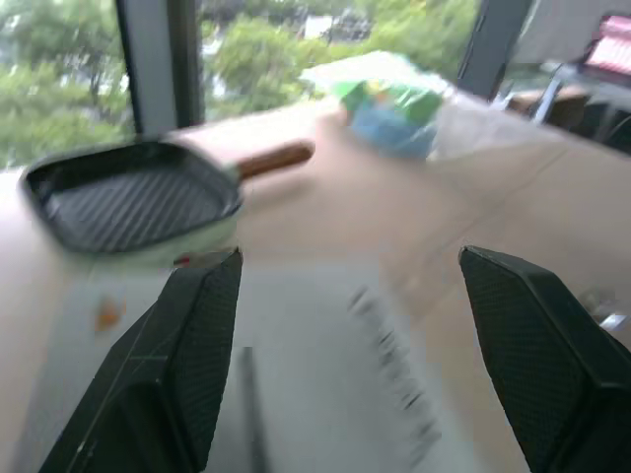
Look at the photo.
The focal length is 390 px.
Which of the surface at (235,238) and the surface at (546,369) is at the front, depth-wise?
=> surface at (546,369)
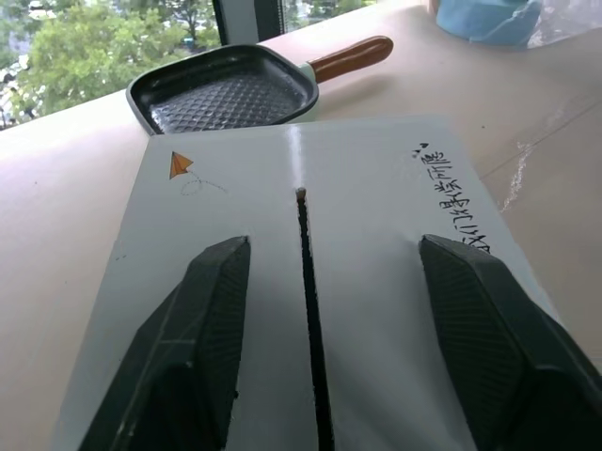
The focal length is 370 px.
Which of the surface at (472,208) and the surface at (157,100) is at the front, depth-wise?
=> surface at (472,208)
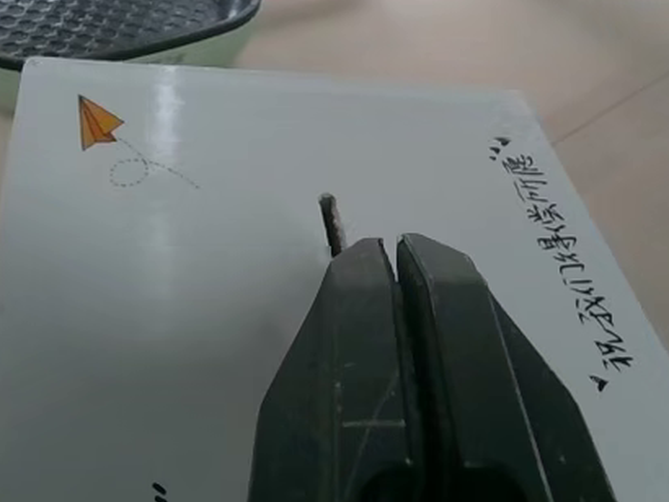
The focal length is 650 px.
Which of the surface at (460,388) and the surface at (250,294) is at the front, depth-wise?
=> surface at (460,388)
